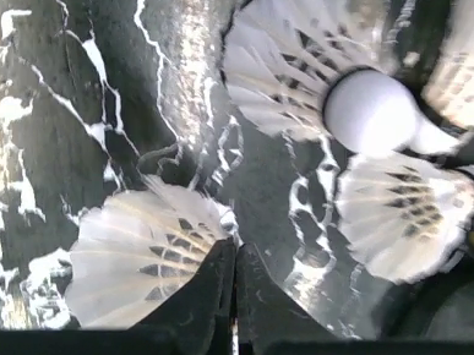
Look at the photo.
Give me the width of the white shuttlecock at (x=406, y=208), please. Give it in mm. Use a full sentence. A grasp on the white shuttlecock at (x=406, y=208) requires a jaw opening of about 64 mm.
